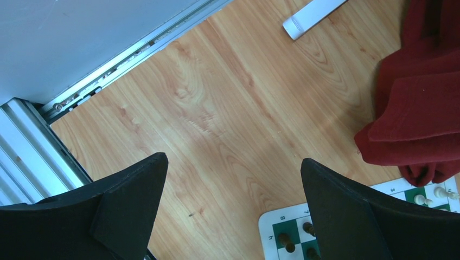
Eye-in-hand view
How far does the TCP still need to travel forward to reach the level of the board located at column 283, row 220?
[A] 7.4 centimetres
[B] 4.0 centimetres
[B]
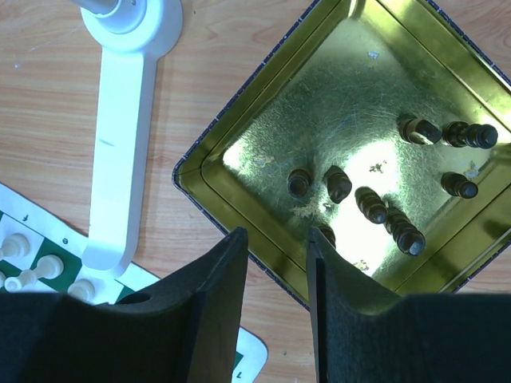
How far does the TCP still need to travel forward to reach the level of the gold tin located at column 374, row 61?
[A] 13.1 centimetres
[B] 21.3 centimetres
[A]
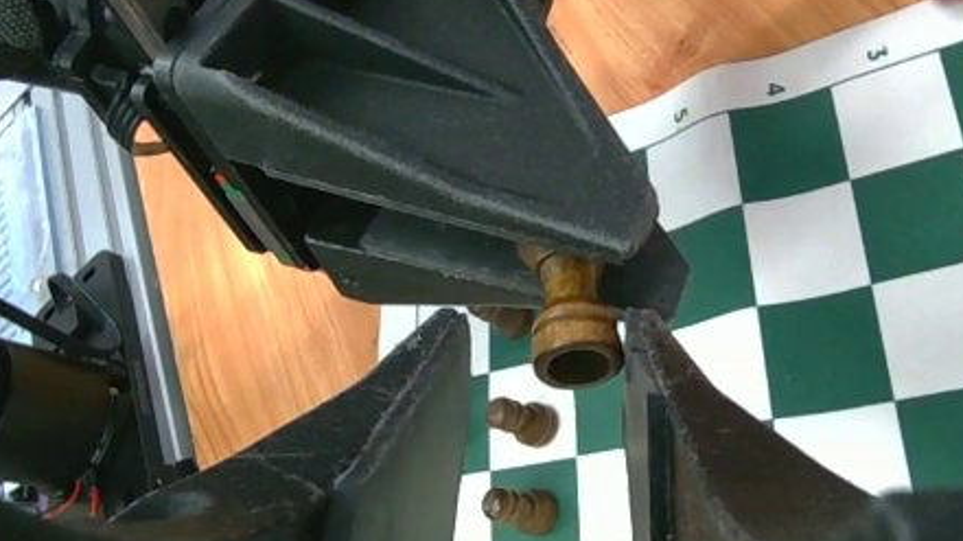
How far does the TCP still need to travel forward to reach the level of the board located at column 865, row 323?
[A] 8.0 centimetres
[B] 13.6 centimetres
[A]
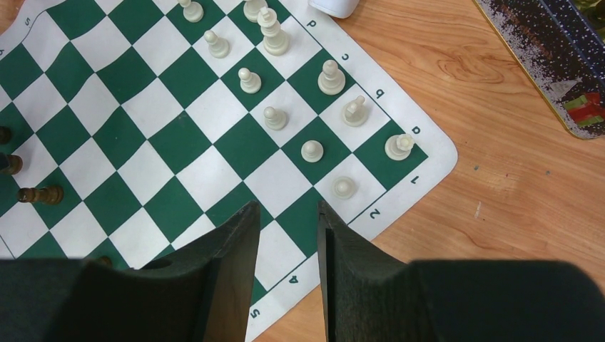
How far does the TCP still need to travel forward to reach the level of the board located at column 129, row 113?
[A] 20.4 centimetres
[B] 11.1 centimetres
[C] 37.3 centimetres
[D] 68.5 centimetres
[B]
